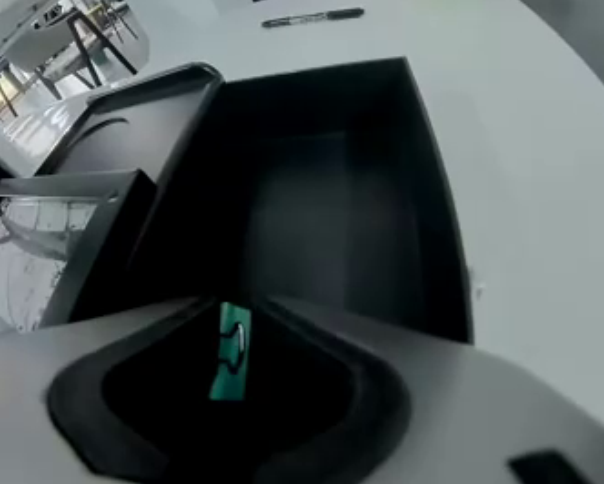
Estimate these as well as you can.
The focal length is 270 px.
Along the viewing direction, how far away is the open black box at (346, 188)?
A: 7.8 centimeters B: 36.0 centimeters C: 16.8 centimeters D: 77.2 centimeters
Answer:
C
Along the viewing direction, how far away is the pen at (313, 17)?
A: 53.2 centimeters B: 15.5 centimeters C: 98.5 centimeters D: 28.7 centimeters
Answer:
D
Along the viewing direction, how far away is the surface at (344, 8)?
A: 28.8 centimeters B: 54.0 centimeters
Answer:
A
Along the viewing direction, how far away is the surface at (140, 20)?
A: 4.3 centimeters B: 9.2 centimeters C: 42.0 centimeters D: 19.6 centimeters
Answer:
C
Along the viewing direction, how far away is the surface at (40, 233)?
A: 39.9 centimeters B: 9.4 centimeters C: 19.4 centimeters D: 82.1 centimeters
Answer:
B
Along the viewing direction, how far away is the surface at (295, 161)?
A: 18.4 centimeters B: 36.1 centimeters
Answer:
A
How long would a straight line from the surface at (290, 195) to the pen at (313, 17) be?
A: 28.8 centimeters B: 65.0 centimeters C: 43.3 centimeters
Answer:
A
